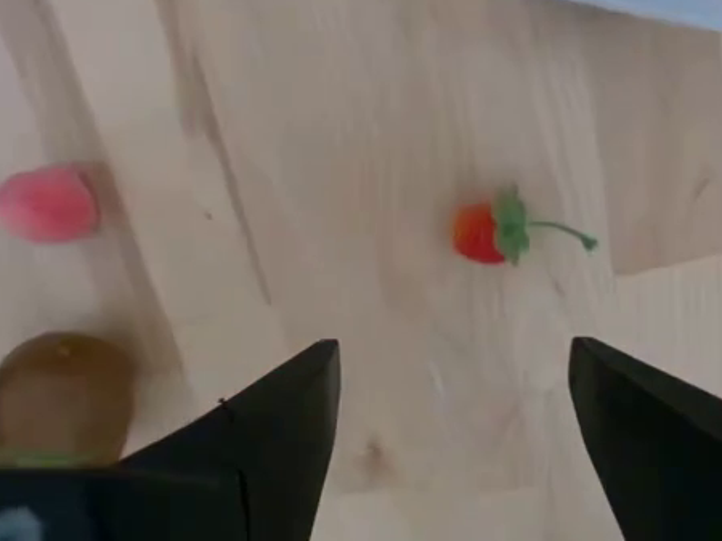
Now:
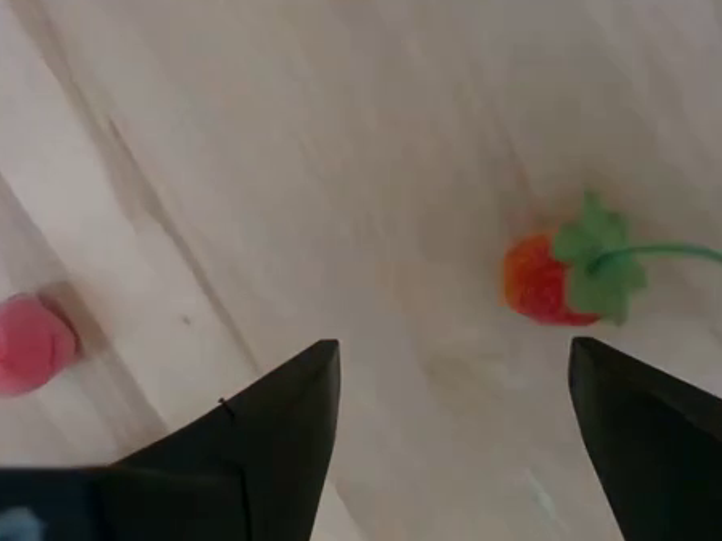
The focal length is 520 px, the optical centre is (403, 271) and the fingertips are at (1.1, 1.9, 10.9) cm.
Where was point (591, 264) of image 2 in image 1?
[506, 227]
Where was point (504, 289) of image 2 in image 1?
[453, 231]
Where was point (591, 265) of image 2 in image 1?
[506, 228]
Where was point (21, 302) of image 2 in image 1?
[64, 172]
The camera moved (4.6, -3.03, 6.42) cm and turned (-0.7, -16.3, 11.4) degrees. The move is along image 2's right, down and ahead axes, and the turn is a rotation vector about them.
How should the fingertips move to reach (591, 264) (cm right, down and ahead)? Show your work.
Same point in image 1: (506, 227)
Lens distortion: small
Corrected for the turn = (506, 227) rotated by (0.7, 16.3, -11.4) degrees = (660, 178)
Shift in y = 178 - 264 = -86 px
Pixels from centre = 178 - 271 = -93 px
Depth = (focal length * move down - pixels from centre * move ahead) / shift = (520 * (-3.03) - (-93) * 6.42) / (-86) = (-1575.6 - (-597.06)) / (-86) = -978.54 / (-86) = 11.4 cm
Right of the camera = (x - centre x) * depth / focal length = (591 - 403) * 11.4 / 520 = 4.1 cm
Down from the camera = (y - centre y) * depth / focal length = (264 - 271) * 11.4 / 520 = -0.2 cm
From the fingertips = (right, down, depth) - fingertips = (4.1, -0.2, 11.4) - (1.1, 1.9, 10.9) = (3.0, -2.1, 0.5) cm
Between the fingers? maybe
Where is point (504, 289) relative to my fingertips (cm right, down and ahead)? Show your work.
Same point in image 1: (453, 231)
Lens distortion: small
Corrected for the turn = (453, 231) rotated by (0.7, 16.3, -11.4) degrees = (599, 196)
Shift in x = 599 - 504 = 95 px
Pixels from centre = 599 - 403 = 196 px
Depth = (focal length * move right - pixels from centre * move ahead) / shift = (520 * 4.6 - 196 * 6.42) / 95 = (2392 - 1258.32) / 95 = 1133.68 / 95 = 11.9 cm
Right of the camera = (x - centre x) * depth / focal length = (504 - 403) * 11.9 / 520 = 2.3 cm
Down from the camera = (y - centre y) * depth / focal length = (289 - 271) * 11.9 / 520 = 0.4 cm
From the fingertips = (right, down, depth) - fingertips = (2.3, 0.4, 11.9) - (1.1, 1.9, 10.9) = (1.2, -1.5, 1.0) cm
Between the fingers? maybe
